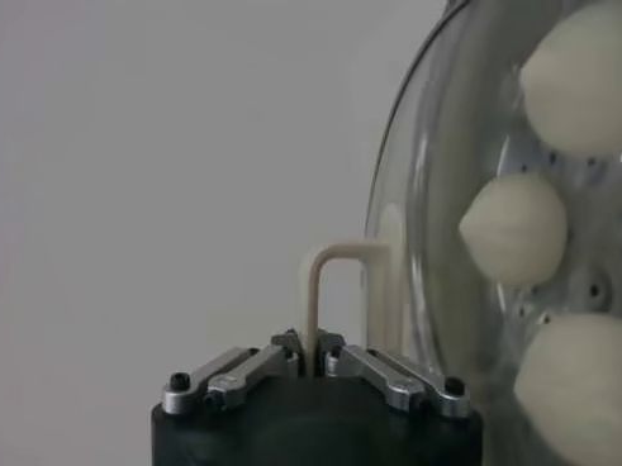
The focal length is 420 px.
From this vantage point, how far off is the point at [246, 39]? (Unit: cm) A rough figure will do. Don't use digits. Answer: forty-nine centimetres
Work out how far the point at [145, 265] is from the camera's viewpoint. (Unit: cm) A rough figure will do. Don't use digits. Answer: forty-nine centimetres
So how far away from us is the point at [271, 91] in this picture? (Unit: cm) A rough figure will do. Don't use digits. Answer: fifty centimetres
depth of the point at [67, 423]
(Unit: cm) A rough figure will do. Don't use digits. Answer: forty-eight centimetres
